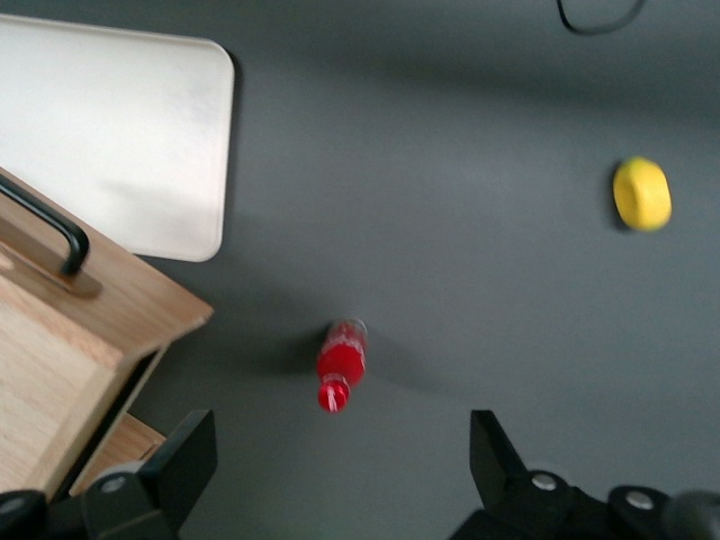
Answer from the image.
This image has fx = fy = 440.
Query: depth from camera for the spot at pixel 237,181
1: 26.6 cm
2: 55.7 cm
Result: 2
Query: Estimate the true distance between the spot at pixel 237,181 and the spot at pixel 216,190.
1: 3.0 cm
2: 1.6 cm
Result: 1
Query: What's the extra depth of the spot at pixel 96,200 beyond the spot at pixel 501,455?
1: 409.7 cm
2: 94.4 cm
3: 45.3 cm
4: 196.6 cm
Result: 3
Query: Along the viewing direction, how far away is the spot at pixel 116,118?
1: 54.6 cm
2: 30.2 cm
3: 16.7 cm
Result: 1
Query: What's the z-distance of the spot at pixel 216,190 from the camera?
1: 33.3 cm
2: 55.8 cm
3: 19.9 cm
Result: 2
